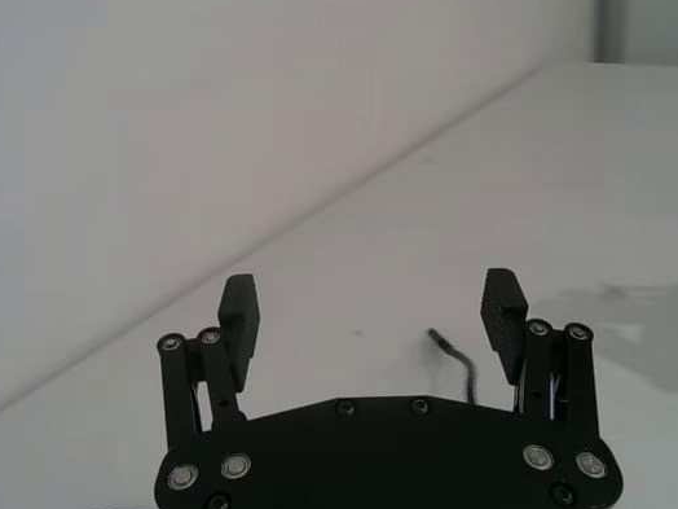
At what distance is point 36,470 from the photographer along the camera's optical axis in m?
0.350

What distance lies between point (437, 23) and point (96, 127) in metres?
0.385

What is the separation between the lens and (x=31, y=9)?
0.339m

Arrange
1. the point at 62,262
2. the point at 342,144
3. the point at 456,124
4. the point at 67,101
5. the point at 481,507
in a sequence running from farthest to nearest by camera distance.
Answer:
the point at 456,124 > the point at 342,144 > the point at 62,262 > the point at 67,101 > the point at 481,507

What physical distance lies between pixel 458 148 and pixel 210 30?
0.997 feet

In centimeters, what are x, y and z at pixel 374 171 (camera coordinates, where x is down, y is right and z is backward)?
(-9.6, 4.1, -59.1)

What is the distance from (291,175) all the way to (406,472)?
44.2 centimetres

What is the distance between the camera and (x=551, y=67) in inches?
28.52

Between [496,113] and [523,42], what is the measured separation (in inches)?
5.04

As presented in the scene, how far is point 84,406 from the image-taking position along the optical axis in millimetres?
390

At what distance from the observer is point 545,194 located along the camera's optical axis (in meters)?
0.468

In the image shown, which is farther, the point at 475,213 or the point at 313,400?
the point at 475,213

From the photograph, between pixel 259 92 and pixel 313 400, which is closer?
pixel 313 400

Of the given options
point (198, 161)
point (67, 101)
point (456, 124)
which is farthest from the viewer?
point (456, 124)

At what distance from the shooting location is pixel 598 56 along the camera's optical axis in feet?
2.668

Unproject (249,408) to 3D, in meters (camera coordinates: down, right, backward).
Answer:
(0.105, -0.061, -0.349)

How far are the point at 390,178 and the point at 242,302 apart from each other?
432 mm

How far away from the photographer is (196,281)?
490mm

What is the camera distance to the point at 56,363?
43.4 cm

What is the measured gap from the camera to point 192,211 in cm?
46.3

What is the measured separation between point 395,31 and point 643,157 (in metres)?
0.280

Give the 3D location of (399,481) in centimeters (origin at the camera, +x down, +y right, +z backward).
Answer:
(4.3, 1.1, -9.5)

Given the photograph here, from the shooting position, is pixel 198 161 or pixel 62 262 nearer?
pixel 62 262
